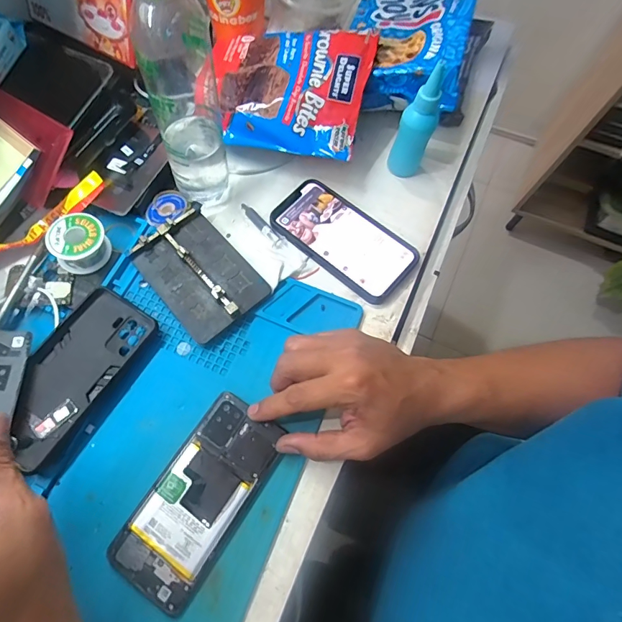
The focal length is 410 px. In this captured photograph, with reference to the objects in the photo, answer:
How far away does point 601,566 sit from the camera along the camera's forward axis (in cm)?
24.9

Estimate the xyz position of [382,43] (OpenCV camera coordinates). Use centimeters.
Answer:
(7.5, -29.5, 46.0)

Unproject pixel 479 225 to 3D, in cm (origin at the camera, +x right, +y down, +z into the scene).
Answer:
(51.8, -26.9, 134.8)

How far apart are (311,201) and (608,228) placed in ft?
3.57

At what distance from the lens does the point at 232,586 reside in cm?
30.6

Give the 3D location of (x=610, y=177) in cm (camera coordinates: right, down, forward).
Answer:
(76.6, -34.5, 115.3)

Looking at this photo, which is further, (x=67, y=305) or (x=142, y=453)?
(x=67, y=305)

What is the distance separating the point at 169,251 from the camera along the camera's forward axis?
40.1 cm

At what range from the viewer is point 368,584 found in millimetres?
508

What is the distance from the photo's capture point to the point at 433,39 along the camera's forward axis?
0.45m

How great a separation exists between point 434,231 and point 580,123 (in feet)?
3.09

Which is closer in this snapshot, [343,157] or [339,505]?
[343,157]

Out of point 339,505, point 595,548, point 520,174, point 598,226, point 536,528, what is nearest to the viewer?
point 595,548

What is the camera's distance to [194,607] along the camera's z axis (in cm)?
29.5

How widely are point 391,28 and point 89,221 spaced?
15.69 inches

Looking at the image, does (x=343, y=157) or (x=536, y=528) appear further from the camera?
(x=343, y=157)

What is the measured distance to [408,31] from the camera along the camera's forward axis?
0.47 meters

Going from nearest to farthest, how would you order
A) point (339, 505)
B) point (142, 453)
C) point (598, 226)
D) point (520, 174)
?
point (142, 453) → point (339, 505) → point (598, 226) → point (520, 174)

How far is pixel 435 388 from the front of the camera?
0.35 metres

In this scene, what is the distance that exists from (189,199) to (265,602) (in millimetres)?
384

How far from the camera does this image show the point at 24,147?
1.218 feet

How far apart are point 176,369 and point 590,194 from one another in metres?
1.27

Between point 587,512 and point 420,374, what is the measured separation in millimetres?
133
